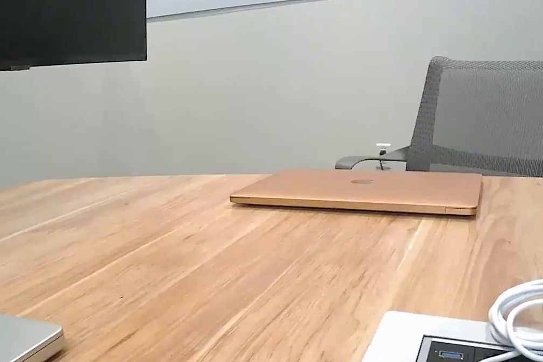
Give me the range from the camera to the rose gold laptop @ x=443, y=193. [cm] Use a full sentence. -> The depth of the rose gold laptop @ x=443, y=193 is 62.1 cm.
